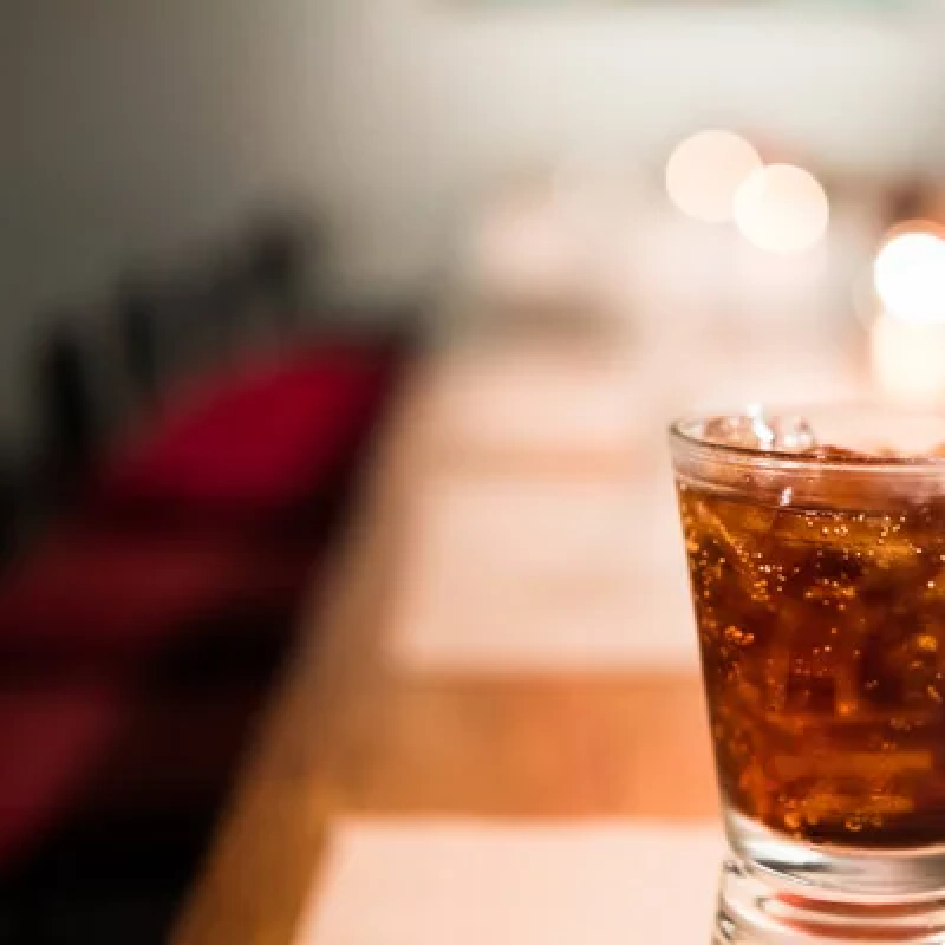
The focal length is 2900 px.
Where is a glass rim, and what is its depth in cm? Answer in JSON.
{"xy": [887, 466], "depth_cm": 58.4}
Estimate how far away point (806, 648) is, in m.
0.592
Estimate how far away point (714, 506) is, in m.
0.602
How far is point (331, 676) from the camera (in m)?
0.772
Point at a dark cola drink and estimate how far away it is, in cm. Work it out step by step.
Position in the image: (877, 646)
Endpoints: (839, 452), (910, 849)
Size in pixels = √((910 - 839)² + (849 - 452)²) = 403 px
Actual size ≈ 8.2 cm
Depth = focal length × actual size / size in pixels = 2900 × 8.2 / 403 = 59.0 cm
